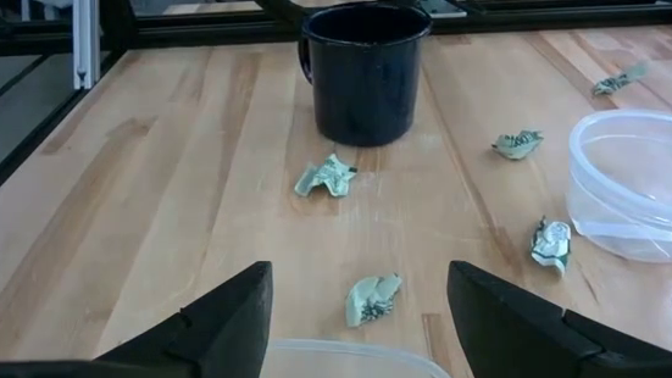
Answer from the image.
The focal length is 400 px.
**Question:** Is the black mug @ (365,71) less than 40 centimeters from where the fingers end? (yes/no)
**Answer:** yes

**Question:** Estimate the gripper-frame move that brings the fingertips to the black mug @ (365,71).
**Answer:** 1.3 centimeters to the right, then 5.2 centimeters up, then 21.1 centimeters forward

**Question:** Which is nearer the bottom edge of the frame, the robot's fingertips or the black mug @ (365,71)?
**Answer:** the robot's fingertips

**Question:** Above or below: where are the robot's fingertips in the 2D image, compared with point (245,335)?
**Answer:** above

